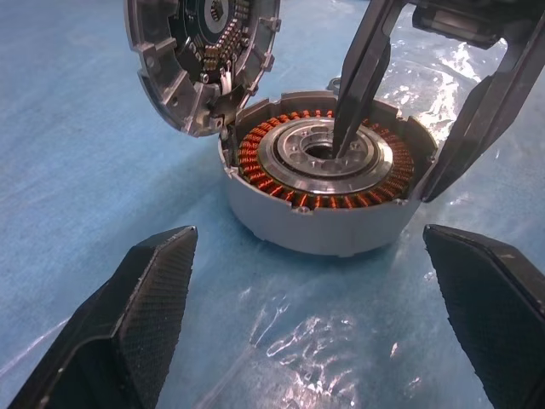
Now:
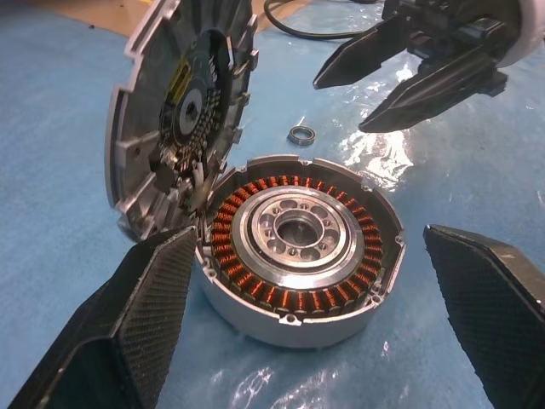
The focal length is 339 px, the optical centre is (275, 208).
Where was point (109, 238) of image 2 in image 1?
[147, 165]
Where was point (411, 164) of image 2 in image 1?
[457, 119]
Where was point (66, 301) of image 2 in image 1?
[106, 216]
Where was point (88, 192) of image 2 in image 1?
[128, 124]
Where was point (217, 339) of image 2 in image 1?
[247, 261]
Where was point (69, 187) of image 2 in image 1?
[111, 119]
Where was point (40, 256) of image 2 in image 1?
[83, 176]
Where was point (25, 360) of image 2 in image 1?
[68, 261]
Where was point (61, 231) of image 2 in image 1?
[103, 156]
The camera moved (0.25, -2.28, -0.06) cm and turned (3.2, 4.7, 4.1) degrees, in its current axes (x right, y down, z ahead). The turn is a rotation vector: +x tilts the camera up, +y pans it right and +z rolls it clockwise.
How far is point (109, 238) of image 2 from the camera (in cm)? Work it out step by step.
In image 1: (147, 165)
Lens distortion: small
With the camera's turn undone = (147, 165) rotated by (-3.2, -4.7, -4.1) degrees = (113, 193)
Shift in y = 193 - 238 = -45 px
Pixels from centre = 193 - 208 = -15 px
Depth = (focal length × move down - pixels from centre × move ahead) / shift = (339 × (-2.28) - (-15) × (-0.06)) / (-45) = (-772.92 - 0.9) / (-45) = -773.82 / (-45) = 17.2 cm
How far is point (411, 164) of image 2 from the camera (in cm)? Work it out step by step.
In image 1: (457, 119)
Lens distortion: small
With the camera's turn undone = (457, 119) rotated by (-3.2, -4.7, -4.1) degrees = (415, 131)
Shift in y = 131 - 164 = -33 px
Pixels from centre = 131 - 208 = -77 px
Depth = (focal length × move down - pixels from centre × move ahead) / shift = (339 × (-2.28) - (-77) × (-0.06)) / (-33) = (-772.92 - 4.62) / (-33) = -777.54 / (-33) = 23.6 cm
